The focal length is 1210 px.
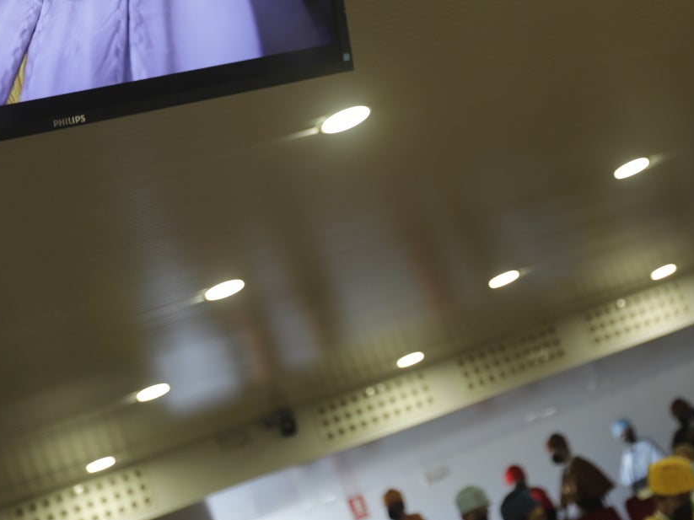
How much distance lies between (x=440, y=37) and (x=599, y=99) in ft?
5.68

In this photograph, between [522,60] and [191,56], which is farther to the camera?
[522,60]

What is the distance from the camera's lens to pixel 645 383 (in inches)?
689

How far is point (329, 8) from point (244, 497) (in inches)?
453

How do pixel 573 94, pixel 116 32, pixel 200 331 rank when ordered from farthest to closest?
1. pixel 200 331
2. pixel 573 94
3. pixel 116 32

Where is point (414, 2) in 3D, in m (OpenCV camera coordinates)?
(0.24, -0.90, 4.19)

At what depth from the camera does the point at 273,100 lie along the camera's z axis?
4631 mm

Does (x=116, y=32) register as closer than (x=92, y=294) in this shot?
Yes

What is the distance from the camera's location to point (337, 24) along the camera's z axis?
2.20m

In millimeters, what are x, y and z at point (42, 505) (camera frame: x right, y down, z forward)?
(-2751, 2206, 11264)

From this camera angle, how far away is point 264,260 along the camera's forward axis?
6704 millimetres

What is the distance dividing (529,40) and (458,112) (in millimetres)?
654

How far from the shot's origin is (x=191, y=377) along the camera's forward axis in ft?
29.4

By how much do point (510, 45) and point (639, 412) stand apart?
13.5 metres

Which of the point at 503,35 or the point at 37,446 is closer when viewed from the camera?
the point at 503,35

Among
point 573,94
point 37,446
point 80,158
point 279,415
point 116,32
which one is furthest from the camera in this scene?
point 279,415

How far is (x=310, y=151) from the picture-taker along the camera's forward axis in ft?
17.6

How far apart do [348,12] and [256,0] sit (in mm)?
2098

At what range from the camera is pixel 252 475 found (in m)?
11.6

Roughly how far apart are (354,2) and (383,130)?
1.37 m

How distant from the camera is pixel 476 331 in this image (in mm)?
11611

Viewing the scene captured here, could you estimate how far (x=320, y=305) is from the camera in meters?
8.25

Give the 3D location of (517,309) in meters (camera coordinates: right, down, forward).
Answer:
(1.59, 0.46, 11.36)
